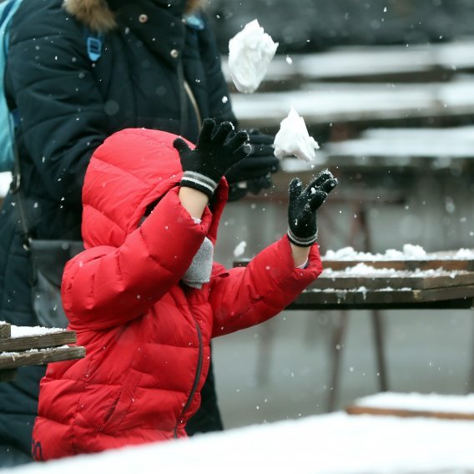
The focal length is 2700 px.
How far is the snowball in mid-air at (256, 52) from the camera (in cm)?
836.7
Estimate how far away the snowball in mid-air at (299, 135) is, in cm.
797.7
